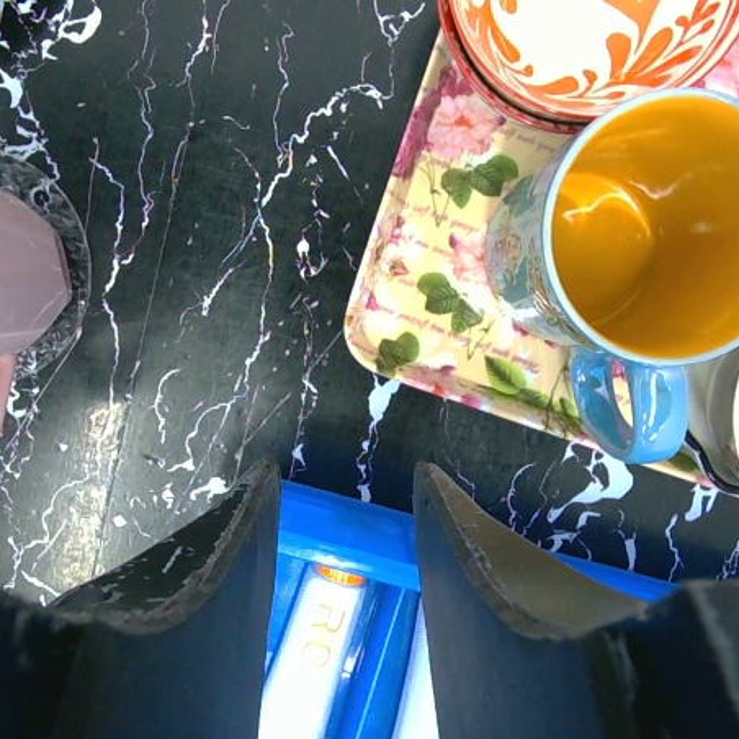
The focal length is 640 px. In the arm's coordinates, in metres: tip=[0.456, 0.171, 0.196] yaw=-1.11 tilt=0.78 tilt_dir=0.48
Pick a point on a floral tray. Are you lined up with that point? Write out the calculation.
Floral tray: pixel (427, 327)
Spot straight below the gripper: (358, 406)
Offset right in the picture ~ 0.035 m
Offset up in the picture ~ 0.039 m
Picture right, in the arm's axes = (cos(yaw), sin(yaw)) = (cos(-1.11), sin(-1.11)) = (0.445, -0.896)
Picture up, in the arm's axes = (-sin(yaw), cos(yaw)) = (0.896, 0.445)
Move = offset right * picture right + offset up * picture up = 0.035 * (0.445, -0.896) + 0.039 * (0.896, 0.445) = (0.051, -0.014) m
Goal = tip + move = (0.456, 0.171) + (0.051, -0.014) = (0.507, 0.157) m
Distance to move = sqrt(0.051**2 + (-0.014)**2) = 0.053 m
Lined up (within 0.02 m)? 0.053 >= 0.02, so no
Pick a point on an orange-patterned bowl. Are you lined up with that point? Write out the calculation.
Orange-patterned bowl: pixel (576, 58)
Spot straight below the gripper: (358, 406)
Offset right in the picture ~ 0.096 m
Offset up in the picture ~ 0.155 m
Picture right, in the arm's axes = (cos(yaw), sin(yaw)) = (cos(-1.11), sin(-1.11)) = (0.445, -0.896)
Picture up, in the arm's axes = (-sin(yaw), cos(yaw)) = (0.896, 0.445)
Move = offset right * picture right + offset up * picture up = 0.096 * (0.445, -0.896) + 0.155 * (0.896, 0.445) = (0.182, -0.017) m
Goal = tip + move = (0.456, 0.171) + (0.182, -0.017) = (0.638, 0.154) m
Distance to move = sqrt(0.182**2 + (-0.017)**2) = 0.183 m
Lined up (within 0.02 m)? 0.183 >= 0.02, so no
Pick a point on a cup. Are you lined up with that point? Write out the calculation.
Cup: pixel (646, 252)
Spot straight below the gripper: (358, 406)
Offset right in the picture ~ 0.137 m
Offset up in the picture ~ 0.074 m
Picture right, in the arm's axes = (cos(yaw), sin(yaw)) = (cos(-1.11), sin(-1.11)) = (0.445, -0.896)
Picture up, in the arm's axes = (-sin(yaw), cos(yaw)) = (0.896, 0.445)
Move = offset right * picture right + offset up * picture up = 0.137 * (0.445, -0.896) + 0.074 * (0.896, 0.445) = (0.127, -0.090) m
Goal = tip + move = (0.456, 0.171) + (0.127, -0.090) = (0.583, 0.081) m
Distance to move = sqrt(0.127**2 + (-0.090)**2) = 0.156 m
Lined up (within 0.02 m)? 0.156 >= 0.02, so no
